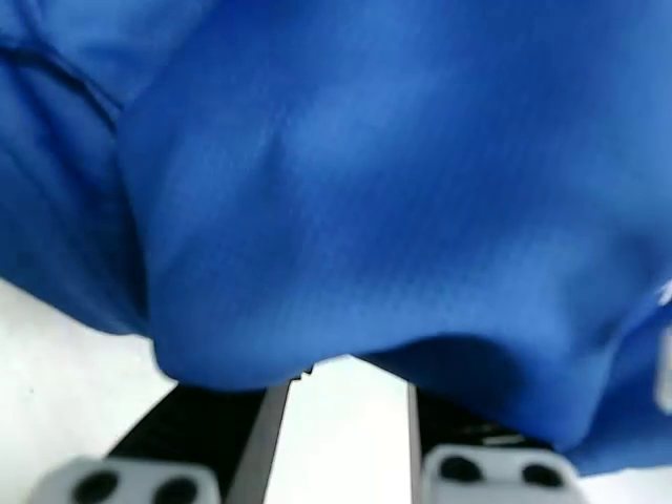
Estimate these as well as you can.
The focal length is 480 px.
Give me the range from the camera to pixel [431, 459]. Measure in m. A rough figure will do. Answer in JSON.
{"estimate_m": 0.08}
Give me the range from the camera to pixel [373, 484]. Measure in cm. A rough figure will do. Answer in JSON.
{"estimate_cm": 16}
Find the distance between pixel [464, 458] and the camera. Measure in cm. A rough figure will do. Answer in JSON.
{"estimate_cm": 8}
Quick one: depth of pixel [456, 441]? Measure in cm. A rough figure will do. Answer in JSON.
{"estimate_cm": 8}
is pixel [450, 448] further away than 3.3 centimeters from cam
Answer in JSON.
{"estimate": true}
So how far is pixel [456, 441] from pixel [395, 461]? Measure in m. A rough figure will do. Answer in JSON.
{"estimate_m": 0.08}
